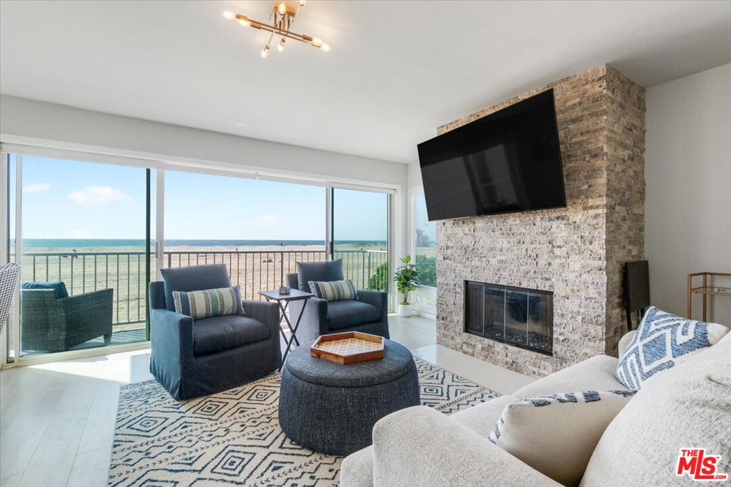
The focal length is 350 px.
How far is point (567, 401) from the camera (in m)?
0.830
